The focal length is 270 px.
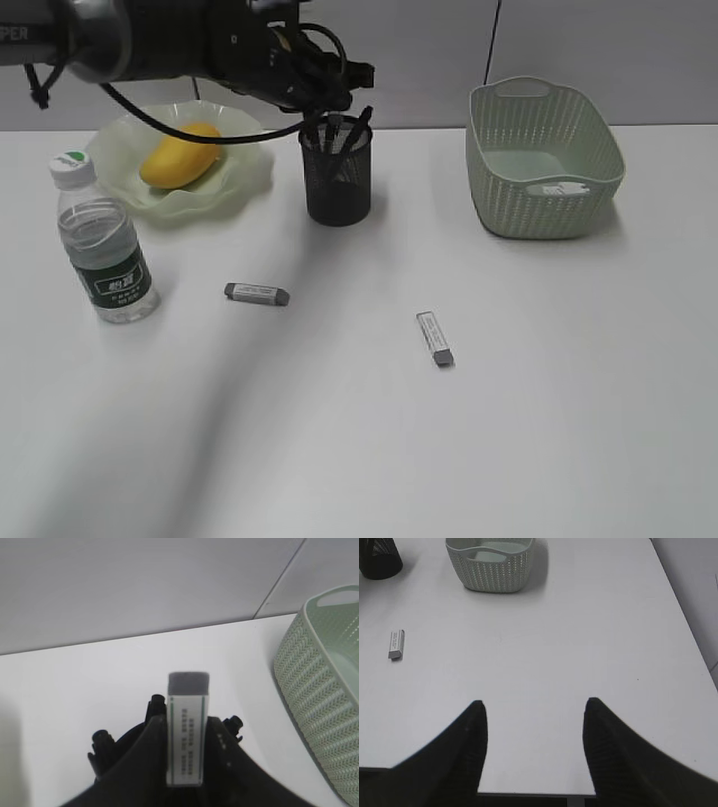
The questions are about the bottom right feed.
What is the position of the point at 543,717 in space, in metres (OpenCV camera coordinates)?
(0.005, 0.073, 0.361)

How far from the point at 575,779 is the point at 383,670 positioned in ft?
1.002

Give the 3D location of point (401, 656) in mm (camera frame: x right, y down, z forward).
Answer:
(-209, -9, 418)

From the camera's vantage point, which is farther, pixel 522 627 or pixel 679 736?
pixel 522 627

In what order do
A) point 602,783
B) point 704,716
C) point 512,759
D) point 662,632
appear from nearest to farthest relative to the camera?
point 602,783 → point 512,759 → point 704,716 → point 662,632

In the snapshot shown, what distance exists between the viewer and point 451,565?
0.563m

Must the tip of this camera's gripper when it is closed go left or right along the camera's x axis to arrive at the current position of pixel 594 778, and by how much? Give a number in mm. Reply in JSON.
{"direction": "right", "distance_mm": 22}

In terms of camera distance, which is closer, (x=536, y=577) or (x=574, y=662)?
(x=574, y=662)

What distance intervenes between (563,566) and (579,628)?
0.575 feet

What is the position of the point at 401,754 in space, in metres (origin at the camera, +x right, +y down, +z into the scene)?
(-0.164, 0.109, 0.328)

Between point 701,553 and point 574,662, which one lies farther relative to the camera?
point 701,553

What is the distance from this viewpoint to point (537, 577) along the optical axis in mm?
546

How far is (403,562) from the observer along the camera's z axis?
56.5 centimetres

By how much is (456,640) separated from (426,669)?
0.066m

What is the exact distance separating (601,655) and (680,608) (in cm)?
19.2

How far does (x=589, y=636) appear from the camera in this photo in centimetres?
45.3

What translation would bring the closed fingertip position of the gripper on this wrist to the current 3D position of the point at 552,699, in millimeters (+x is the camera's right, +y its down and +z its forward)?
(18, 25, 258)

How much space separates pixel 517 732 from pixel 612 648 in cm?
20.3

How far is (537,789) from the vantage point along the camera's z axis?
308 mm

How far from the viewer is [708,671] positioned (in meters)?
0.430

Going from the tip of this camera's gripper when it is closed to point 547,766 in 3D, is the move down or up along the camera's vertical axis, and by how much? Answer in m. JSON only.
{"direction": "down", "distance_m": 0.096}

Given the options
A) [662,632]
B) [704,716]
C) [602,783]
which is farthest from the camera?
[662,632]

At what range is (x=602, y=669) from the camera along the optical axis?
41.2cm

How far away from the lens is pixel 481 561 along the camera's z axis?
1.492 feet

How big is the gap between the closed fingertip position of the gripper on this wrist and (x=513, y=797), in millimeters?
229

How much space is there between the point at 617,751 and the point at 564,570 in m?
0.526

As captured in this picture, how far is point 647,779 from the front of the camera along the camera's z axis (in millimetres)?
65
